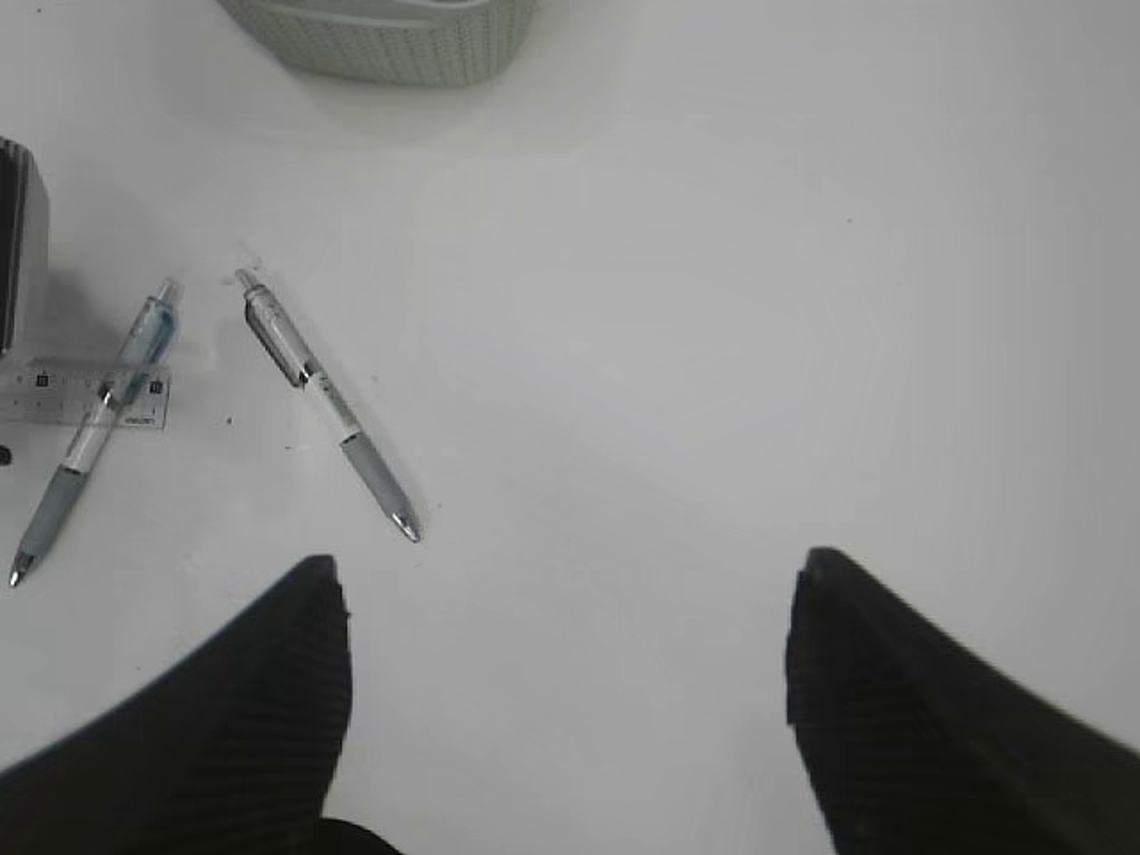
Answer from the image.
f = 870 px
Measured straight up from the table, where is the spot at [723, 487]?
0.0 inches
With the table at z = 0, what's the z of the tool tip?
11.1 inches
